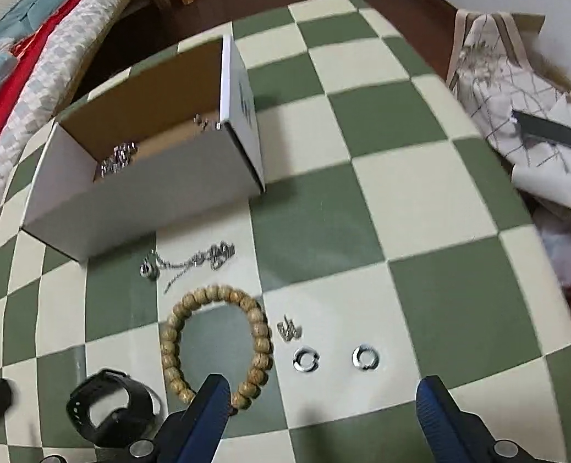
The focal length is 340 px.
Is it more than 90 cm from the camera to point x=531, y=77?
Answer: no
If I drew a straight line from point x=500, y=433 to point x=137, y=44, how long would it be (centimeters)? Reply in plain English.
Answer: In the real scene, point x=500, y=433 and point x=137, y=44 are separated by 204.2 cm, point to point.
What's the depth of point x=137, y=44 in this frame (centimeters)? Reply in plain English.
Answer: The estimated depth of point x=137, y=44 from the camera is 152.9 cm.
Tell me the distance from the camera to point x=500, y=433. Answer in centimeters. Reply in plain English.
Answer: The camera is separated from point x=500, y=433 by 12.6 cm.
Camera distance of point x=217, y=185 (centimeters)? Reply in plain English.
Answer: The z-distance from the camera to point x=217, y=185 is 21.2 cm.
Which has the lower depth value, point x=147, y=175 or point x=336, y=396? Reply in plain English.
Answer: When point x=147, y=175 and point x=336, y=396 are compared by distance to the camera, the closer is point x=336, y=396.
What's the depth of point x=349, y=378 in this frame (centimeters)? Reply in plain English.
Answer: By my estimate, point x=349, y=378 is 16.2 cm from the camera.
